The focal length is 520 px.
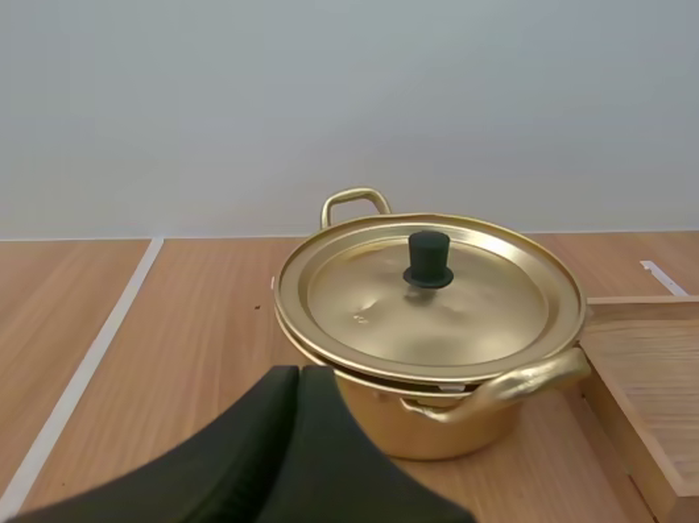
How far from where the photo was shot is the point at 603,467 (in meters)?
0.269

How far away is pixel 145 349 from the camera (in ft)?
1.154

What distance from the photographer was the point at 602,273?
17.42 inches

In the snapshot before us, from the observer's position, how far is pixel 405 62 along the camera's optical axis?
42.1 cm

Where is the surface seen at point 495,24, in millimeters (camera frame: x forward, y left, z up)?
(408, -117, 191)

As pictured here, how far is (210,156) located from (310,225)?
4.40 inches

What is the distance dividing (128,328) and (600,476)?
31.8 centimetres

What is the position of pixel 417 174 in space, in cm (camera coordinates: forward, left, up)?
(47.4, -6.3, 8.0)

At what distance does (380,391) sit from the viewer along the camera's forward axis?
0.745 ft

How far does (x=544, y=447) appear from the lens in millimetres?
280

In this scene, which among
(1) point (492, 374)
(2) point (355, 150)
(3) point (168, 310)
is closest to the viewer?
(1) point (492, 374)

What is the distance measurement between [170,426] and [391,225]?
186 millimetres

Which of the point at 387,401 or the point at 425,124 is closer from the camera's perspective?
the point at 387,401

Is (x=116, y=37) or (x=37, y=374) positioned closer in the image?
(x=37, y=374)

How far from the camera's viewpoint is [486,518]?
9.61 inches

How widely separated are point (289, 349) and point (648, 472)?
220 mm

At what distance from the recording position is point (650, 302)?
361 millimetres
